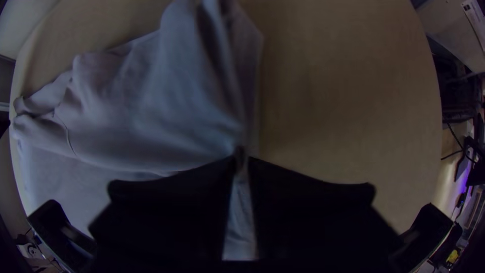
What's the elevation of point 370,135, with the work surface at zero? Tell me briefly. It's 0 millimetres up.
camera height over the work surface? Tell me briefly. It's 132 millimetres up.
